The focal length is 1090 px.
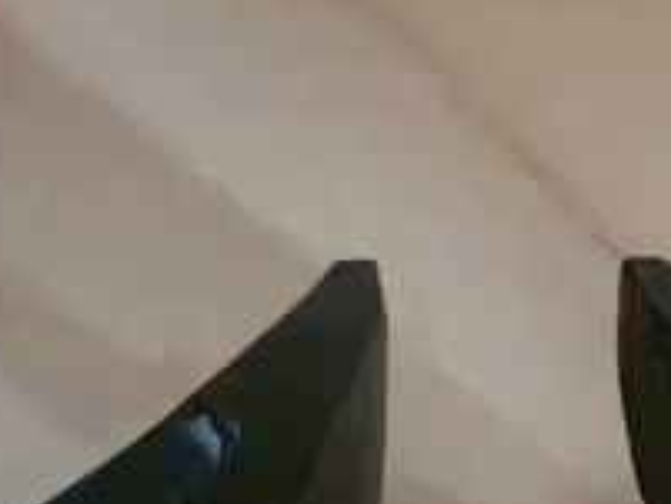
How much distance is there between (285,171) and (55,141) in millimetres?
45

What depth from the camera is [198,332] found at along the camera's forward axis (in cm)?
22.5

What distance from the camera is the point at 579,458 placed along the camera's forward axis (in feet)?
0.71

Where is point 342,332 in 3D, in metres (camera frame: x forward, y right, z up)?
(0.088, 0.001, -0.006)

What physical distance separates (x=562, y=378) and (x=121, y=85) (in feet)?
0.32

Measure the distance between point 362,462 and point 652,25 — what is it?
0.364 ft

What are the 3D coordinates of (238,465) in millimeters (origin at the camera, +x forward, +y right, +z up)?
(67, -6, -13)

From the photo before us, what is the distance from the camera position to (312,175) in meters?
0.20

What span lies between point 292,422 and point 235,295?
5.75 inches

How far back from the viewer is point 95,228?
8.60 inches

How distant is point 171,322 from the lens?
22.5 centimetres

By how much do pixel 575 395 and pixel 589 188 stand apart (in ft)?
0.15

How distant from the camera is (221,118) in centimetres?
19.8

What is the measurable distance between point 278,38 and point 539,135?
4.8 cm

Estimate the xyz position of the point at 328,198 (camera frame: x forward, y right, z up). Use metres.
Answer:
(0.201, -0.001, 0.010)

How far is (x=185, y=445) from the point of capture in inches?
2.76

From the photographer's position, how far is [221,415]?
7.4 cm

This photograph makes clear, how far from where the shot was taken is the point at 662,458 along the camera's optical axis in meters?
0.09
